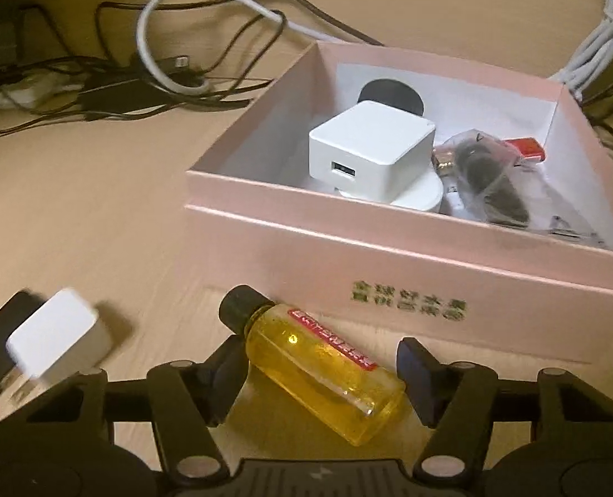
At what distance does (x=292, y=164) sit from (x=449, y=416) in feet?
0.66

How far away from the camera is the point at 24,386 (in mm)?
157

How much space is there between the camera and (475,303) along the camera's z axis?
0.15m

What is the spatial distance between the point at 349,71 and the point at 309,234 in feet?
0.62

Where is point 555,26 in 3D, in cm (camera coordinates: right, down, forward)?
(21.5, -19.5, 27.5)

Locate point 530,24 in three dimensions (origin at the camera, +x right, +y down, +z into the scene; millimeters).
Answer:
(192, -196, 282)

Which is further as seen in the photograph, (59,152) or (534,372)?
(59,152)

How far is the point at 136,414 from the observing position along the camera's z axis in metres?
0.08

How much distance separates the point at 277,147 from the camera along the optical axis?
234mm

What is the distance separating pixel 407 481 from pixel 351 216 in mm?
106

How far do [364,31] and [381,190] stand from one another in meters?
0.23

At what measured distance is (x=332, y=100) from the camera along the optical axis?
1.004 feet

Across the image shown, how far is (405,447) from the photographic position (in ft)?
0.47

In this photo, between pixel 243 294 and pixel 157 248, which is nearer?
pixel 243 294

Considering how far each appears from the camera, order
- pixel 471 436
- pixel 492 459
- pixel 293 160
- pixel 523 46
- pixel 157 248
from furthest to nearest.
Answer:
pixel 523 46, pixel 293 160, pixel 157 248, pixel 492 459, pixel 471 436

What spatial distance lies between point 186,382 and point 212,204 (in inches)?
3.37

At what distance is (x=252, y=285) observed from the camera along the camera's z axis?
0.623ft

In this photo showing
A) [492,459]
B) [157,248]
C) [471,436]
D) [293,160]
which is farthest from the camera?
[293,160]

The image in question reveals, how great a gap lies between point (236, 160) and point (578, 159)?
0.658ft

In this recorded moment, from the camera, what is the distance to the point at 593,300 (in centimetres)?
13.5

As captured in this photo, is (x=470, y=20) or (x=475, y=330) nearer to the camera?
(x=475, y=330)

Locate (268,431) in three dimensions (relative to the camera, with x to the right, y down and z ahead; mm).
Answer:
(-15, 71, 149)

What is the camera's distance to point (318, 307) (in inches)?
7.35
